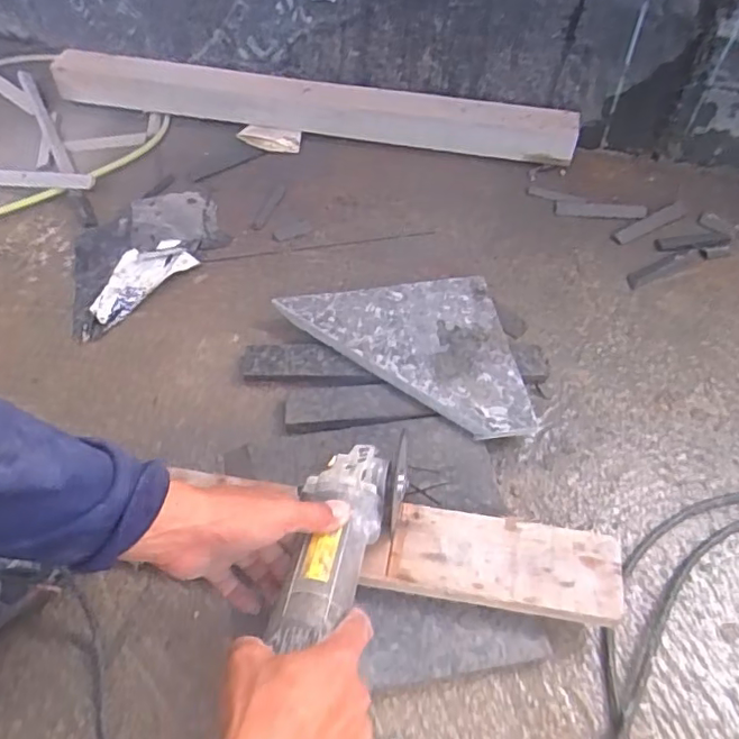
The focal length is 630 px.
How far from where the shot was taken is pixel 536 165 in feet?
3.31

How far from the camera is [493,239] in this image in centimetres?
90.4

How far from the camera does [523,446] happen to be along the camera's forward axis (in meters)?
0.71

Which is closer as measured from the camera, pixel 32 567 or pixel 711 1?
pixel 32 567

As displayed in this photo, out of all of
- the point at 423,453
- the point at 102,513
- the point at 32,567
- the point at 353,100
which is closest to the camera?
the point at 102,513

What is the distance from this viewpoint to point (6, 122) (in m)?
1.08

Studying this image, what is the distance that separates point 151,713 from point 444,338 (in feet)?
1.58

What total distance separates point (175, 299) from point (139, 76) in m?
0.43

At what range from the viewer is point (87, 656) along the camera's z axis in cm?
56.7

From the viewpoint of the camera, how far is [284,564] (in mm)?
530

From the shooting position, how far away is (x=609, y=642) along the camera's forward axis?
583 millimetres

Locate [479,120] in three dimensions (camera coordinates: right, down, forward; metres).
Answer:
(0.171, -0.389, 0.984)

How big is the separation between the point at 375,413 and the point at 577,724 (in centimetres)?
35.2

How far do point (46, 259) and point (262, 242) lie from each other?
30.1cm

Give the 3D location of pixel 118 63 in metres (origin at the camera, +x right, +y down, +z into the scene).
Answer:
(-0.413, -0.503, 1.035)

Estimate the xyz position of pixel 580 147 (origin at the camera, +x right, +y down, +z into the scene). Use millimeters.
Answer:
(344, -362, 1029)

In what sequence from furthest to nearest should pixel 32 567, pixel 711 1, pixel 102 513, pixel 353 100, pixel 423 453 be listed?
1. pixel 353 100
2. pixel 711 1
3. pixel 423 453
4. pixel 32 567
5. pixel 102 513

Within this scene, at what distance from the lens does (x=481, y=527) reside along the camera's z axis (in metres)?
0.60

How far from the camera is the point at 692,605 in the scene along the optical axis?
1.976 ft

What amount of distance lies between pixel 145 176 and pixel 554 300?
26.04 inches

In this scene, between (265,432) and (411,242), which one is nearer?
(265,432)

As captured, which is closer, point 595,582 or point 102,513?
point 102,513

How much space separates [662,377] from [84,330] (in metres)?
0.72
